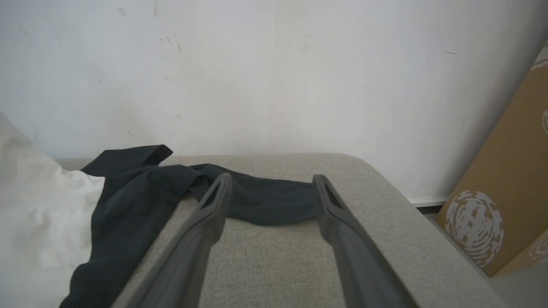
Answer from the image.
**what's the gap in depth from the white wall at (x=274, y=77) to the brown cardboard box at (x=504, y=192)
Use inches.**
3.6 in

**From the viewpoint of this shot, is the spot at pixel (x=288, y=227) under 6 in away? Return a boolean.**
false

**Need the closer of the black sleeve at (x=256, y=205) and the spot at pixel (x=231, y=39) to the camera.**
the black sleeve at (x=256, y=205)

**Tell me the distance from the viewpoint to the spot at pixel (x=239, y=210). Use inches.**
11.1 in

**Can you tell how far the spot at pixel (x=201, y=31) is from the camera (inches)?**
15.9 in

